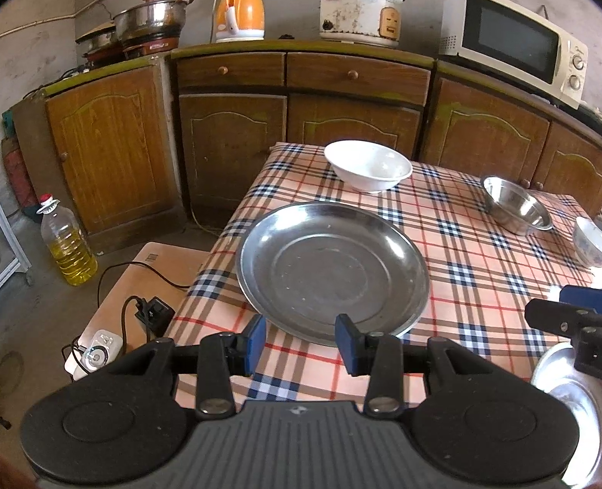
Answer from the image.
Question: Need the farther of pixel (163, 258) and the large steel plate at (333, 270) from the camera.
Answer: pixel (163, 258)

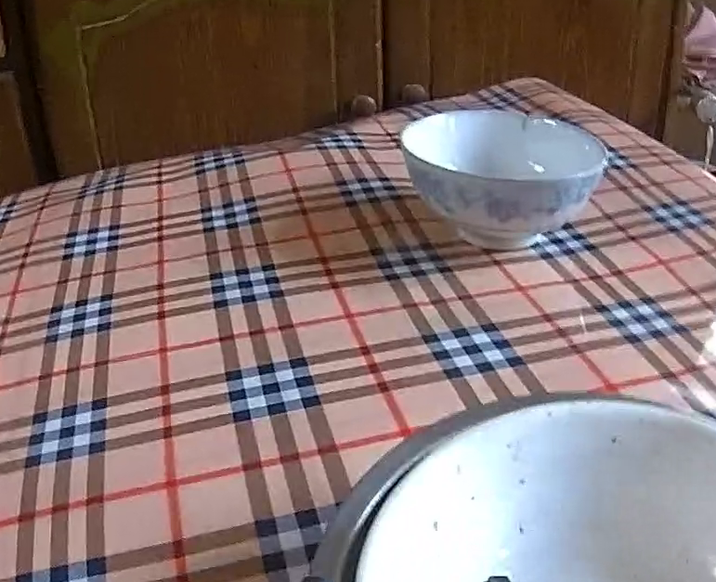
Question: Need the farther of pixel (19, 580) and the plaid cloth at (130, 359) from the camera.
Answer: plaid cloth at (130, 359)

